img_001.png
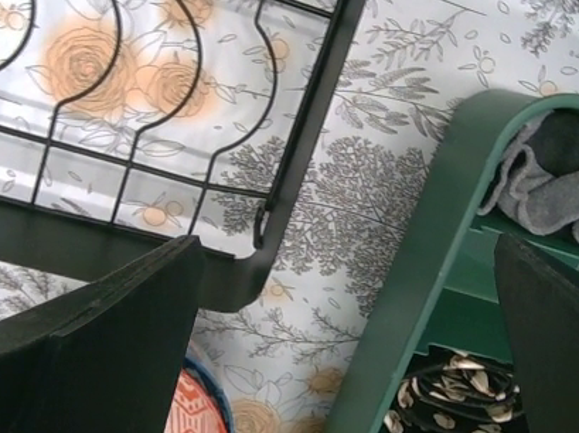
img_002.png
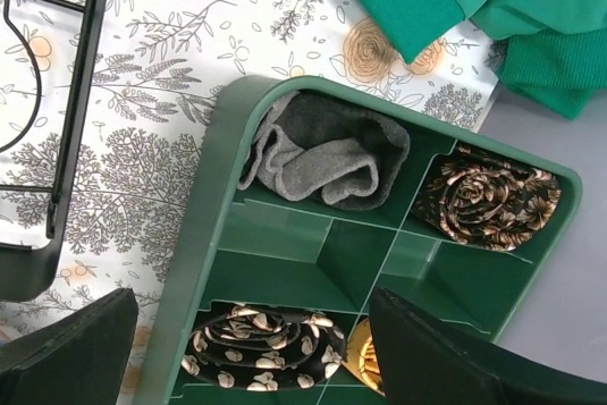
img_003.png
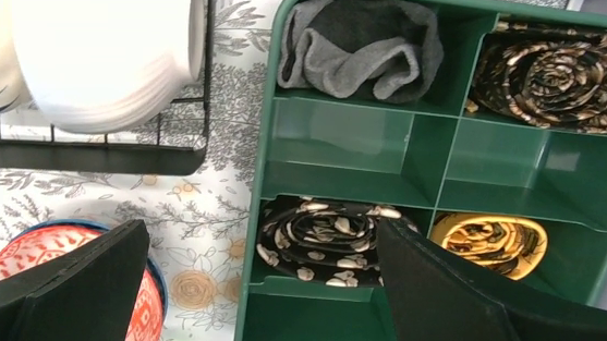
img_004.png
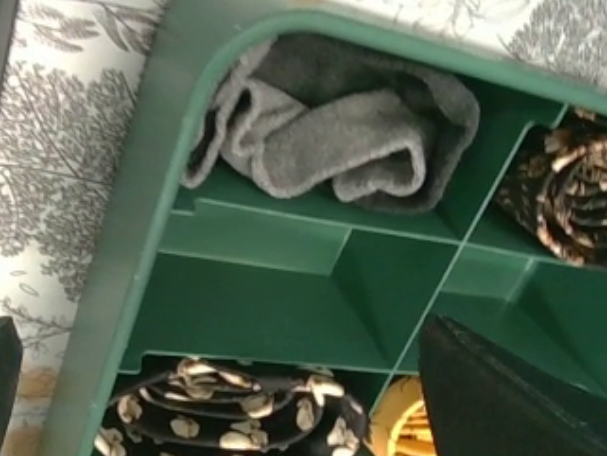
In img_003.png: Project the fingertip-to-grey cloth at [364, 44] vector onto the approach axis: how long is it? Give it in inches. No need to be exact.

6 inches or so.

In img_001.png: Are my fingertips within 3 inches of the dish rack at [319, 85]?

No.

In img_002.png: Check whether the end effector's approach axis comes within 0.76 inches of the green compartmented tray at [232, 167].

Yes.

